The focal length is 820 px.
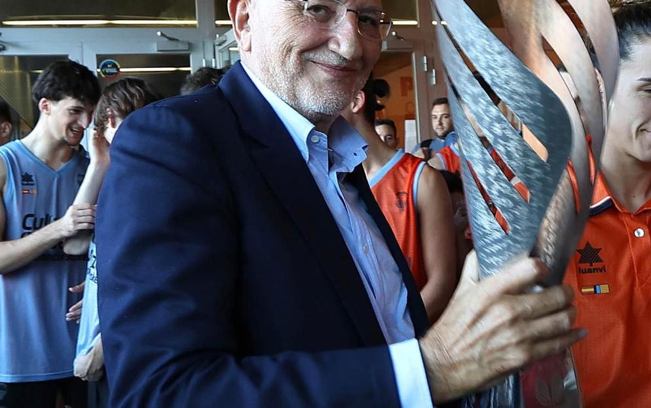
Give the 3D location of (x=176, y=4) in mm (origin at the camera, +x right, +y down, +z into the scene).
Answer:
(-1205, -1649, 7100)

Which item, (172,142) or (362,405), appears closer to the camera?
(362,405)

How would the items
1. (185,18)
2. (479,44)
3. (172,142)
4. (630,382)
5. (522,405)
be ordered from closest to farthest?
1. (479,44)
2. (522,405)
3. (172,142)
4. (630,382)
5. (185,18)

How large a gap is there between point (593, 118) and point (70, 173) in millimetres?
2641

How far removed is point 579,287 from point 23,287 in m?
2.11

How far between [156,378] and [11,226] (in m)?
2.24

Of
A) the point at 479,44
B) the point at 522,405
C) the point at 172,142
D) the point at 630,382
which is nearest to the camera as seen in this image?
the point at 479,44

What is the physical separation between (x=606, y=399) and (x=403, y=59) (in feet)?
20.6

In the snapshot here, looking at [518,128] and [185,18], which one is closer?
[518,128]

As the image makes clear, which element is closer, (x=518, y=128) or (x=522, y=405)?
(x=518, y=128)

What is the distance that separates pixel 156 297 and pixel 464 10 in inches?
17.0

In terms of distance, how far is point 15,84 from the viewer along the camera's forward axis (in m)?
6.72

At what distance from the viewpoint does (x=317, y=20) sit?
1036 mm

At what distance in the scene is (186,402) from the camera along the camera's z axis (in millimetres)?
790

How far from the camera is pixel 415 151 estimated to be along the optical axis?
4.98 metres

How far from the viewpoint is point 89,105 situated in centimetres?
292

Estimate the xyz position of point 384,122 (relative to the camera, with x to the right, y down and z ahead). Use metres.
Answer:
(0.37, -0.50, 5.05)

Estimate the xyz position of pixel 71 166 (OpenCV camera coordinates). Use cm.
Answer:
(-87, -13, 302)

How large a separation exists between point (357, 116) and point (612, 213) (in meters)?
1.42

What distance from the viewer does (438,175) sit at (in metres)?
2.56

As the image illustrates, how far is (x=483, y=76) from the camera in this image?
0.60 metres

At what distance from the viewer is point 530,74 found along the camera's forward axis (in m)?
0.55

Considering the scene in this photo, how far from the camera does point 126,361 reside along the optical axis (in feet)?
2.76
